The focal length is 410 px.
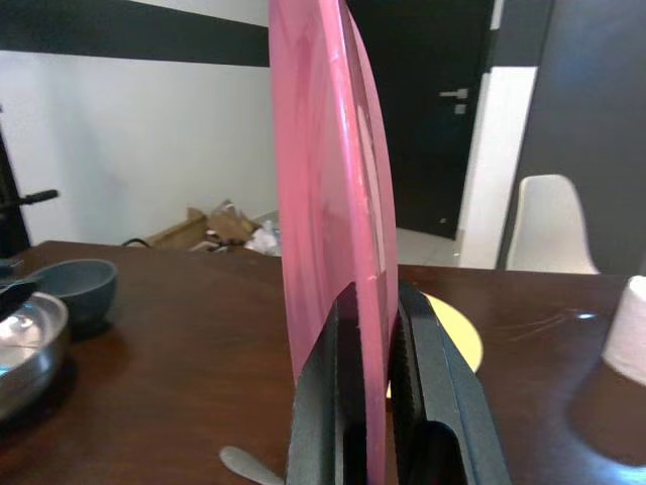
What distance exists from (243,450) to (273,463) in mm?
28

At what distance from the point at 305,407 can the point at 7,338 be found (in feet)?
1.40

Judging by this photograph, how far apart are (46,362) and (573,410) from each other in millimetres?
479

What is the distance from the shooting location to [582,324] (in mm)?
516

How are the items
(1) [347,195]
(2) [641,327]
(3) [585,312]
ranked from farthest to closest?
(3) [585,312], (2) [641,327], (1) [347,195]

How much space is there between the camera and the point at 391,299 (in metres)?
0.08

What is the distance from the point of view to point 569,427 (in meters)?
0.36

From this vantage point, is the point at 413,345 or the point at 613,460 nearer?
the point at 413,345

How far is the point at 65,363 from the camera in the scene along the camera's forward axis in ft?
1.39

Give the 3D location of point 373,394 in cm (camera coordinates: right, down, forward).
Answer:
(0.8, 2.7, 6.8)

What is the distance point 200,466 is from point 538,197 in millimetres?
1093

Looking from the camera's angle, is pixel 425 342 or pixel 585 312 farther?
pixel 585 312

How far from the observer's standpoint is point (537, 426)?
1.182 feet

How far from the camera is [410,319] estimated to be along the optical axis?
0.268 ft

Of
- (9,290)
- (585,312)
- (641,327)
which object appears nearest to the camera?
(9,290)

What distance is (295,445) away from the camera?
6.1 cm

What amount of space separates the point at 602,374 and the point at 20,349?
572mm

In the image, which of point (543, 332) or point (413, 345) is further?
point (543, 332)

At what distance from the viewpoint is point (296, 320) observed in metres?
0.20

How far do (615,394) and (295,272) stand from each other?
38.5 centimetres

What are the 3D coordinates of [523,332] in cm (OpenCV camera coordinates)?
(24.4, 12.3, 49.8)

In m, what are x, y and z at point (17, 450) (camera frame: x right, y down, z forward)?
(-0.245, 0.173, 0.323)

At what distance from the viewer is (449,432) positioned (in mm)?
62
